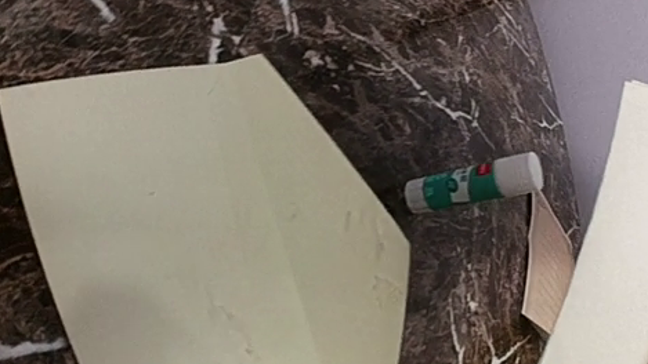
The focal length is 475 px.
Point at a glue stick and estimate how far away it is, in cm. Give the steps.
Position in the image: (472, 184)
Edges: (469, 167), (476, 201)
Apparent size = √((476 − 469)² + (201 − 167)²) = 35 px
Actual size ≈ 2.1 cm
Distance from the camera = focal length × actual size / apparent size = 475 × 2.1 / 35 = 28.5 cm
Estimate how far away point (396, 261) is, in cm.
28.7
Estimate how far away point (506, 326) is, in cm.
39.6
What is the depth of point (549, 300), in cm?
49.0
